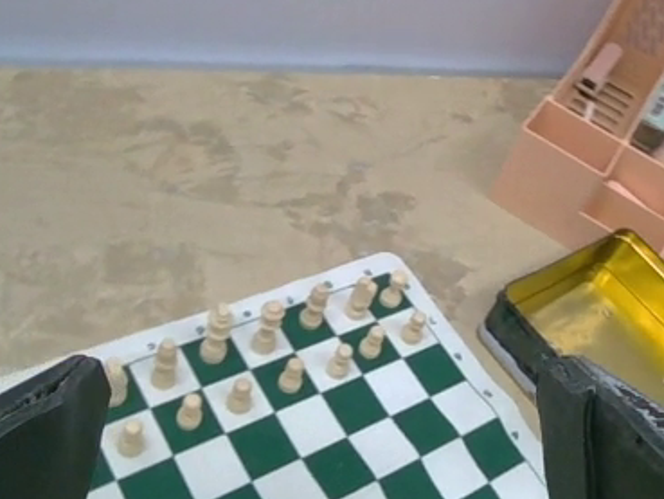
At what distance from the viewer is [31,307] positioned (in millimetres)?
545

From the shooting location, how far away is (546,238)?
71.7 cm

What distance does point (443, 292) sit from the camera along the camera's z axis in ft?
2.105

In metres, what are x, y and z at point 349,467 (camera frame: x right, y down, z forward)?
(0.013, 0.145, 0.517)

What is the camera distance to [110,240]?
59.8 centimetres

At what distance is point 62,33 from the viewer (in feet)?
2.358

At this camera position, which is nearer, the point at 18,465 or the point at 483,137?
the point at 18,465

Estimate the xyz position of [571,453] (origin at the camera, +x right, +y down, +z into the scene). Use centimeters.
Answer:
(3.9, 3.3, 12.3)

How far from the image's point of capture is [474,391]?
1.906ft

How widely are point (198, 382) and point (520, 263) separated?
31.1 centimetres

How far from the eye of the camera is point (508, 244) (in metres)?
0.700

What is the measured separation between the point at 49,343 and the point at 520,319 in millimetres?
334

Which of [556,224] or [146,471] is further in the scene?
[556,224]

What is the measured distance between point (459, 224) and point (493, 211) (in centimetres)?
4.4

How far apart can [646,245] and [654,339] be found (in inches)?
3.21

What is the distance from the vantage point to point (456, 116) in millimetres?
811

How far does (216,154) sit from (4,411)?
0.592 meters

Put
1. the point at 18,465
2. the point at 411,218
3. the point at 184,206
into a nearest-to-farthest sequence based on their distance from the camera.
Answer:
1. the point at 18,465
2. the point at 184,206
3. the point at 411,218

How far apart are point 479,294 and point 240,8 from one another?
0.359 meters

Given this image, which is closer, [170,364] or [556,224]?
[170,364]

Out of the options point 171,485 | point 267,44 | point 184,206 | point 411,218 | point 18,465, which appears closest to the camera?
point 18,465

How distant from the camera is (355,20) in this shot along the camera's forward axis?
797 millimetres

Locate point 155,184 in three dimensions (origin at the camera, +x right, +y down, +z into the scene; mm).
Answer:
(-145, -54, 648)
